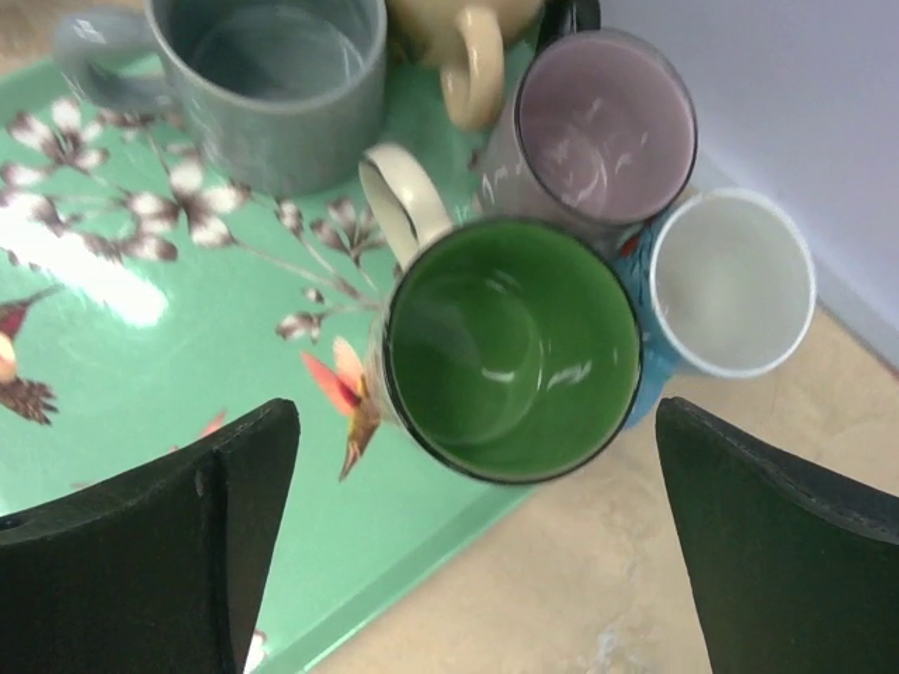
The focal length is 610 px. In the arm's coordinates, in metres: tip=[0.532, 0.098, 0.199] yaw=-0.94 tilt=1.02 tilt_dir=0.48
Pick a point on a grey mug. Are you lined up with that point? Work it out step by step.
Grey mug: pixel (271, 83)
Going straight down, the gripper lands at: (398, 411)
Offset right in the picture: about -0.069 m
Offset up in the picture: about 0.168 m
Picture right, in the arm's axes = (cos(yaw), sin(yaw)) = (cos(-0.94), sin(-0.94)) = (0.590, -0.808)
Picture up, in the arm's axes = (-sin(yaw), cos(yaw)) = (0.808, 0.590)
Move = offset right * picture right + offset up * picture up = -0.069 * (0.590, -0.808) + 0.168 * (0.808, 0.590) = (0.095, 0.155) m
Target = tip + move = (0.532, 0.098) + (0.095, 0.155) = (0.627, 0.253) m
Length of the move = sqrt(0.095^2 + 0.155^2) = 0.182 m
Lined up (within 0.02 m)? 0.182 >= 0.02, so no
